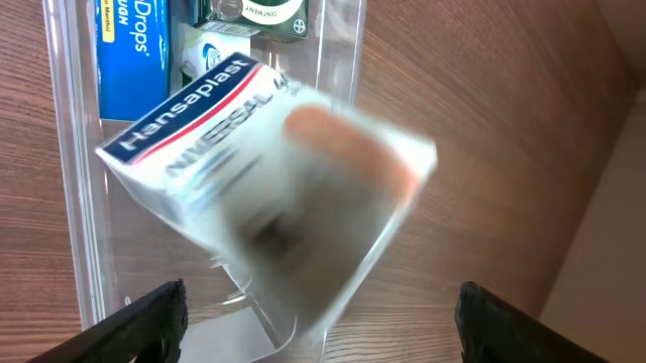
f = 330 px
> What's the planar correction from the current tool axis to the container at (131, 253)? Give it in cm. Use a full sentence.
The in-plane displacement from the gripper axis to the container at (131, 253) amounts to 13.8 centimeters to the left and 7.8 centimeters down.
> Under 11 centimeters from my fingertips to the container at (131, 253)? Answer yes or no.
No.
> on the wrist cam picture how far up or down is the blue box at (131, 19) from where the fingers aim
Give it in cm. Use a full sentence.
Looking through the wrist camera, the vertical separation between the gripper's forward line and the blue box is 7.4 centimeters up.
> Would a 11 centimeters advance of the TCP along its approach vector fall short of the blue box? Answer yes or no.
No.
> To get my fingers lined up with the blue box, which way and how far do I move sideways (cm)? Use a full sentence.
Taken left-right from the claw, the blue box is located 7.7 centimeters to the left.
